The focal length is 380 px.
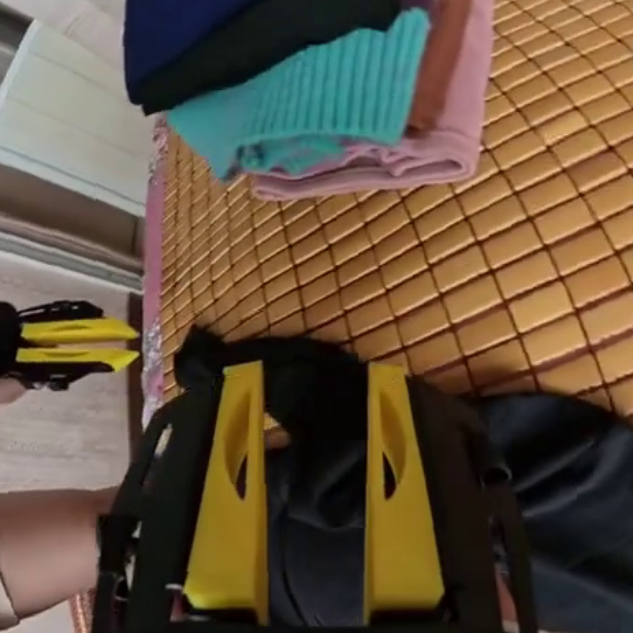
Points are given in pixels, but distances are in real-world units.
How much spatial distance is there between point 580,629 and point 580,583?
0.038 meters

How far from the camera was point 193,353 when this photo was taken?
0.393m

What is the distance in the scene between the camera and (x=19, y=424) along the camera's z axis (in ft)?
3.535

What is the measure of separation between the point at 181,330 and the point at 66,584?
406 mm

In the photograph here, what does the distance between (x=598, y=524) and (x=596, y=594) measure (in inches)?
1.86

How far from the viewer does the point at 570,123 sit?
22.4 cm

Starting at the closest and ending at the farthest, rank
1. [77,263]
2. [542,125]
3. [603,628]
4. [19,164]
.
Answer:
[603,628]
[542,125]
[19,164]
[77,263]

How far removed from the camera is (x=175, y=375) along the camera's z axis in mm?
413

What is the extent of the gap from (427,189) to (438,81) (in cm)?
8.3

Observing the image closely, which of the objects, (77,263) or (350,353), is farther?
(77,263)

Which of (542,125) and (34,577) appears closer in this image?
(542,125)

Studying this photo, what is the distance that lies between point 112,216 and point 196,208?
51.58 inches

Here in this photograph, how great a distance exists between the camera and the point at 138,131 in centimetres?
106.0

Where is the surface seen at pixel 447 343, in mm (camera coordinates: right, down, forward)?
(89, 17, 248)

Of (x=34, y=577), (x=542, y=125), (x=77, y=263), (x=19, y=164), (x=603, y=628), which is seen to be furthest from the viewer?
(x=77, y=263)

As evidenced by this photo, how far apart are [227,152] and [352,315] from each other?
15.2 centimetres

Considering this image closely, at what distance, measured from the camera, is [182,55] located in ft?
0.791

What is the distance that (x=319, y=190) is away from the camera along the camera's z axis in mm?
341

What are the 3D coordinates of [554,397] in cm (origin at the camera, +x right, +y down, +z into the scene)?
(13.9, 4.4, 19.4)

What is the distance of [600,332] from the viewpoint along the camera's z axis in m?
0.190

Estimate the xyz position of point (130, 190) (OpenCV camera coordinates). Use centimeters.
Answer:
(-67.8, -47.7, 127.9)

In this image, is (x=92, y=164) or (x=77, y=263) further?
(x=77, y=263)

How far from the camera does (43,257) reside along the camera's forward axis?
134.1 centimetres
